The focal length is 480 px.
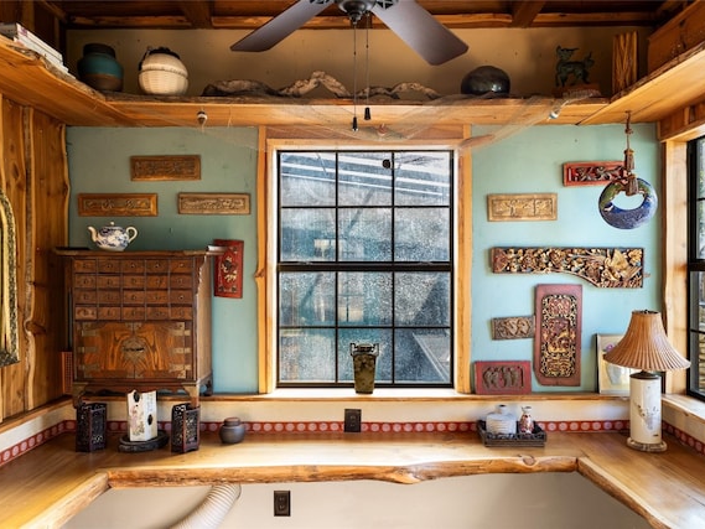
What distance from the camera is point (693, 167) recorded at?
2.66m

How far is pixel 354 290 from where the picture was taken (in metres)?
2.97

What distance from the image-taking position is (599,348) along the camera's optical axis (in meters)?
2.76

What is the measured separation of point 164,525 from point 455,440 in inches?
66.7

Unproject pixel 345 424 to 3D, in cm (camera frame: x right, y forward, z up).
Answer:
(-4, 277, -91)

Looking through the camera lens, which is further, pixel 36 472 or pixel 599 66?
pixel 599 66

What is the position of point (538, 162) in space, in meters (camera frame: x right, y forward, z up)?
(1.08, 2.78, 0.59)

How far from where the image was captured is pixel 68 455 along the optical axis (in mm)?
2493

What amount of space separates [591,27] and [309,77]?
5.52 feet

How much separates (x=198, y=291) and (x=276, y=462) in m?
0.95

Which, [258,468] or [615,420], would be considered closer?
[258,468]

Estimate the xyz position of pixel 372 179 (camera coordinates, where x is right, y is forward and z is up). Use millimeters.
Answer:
(123, 2977, 526)

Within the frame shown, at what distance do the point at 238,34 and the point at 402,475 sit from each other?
8.47 feet

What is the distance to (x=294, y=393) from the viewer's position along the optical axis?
2.87 m

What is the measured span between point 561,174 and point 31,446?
10.6ft

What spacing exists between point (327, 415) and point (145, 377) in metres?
1.00

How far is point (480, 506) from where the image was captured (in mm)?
2735

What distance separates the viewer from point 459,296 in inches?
110

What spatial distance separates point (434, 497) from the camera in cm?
274

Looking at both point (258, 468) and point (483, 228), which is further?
point (483, 228)

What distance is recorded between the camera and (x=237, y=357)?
2832 mm
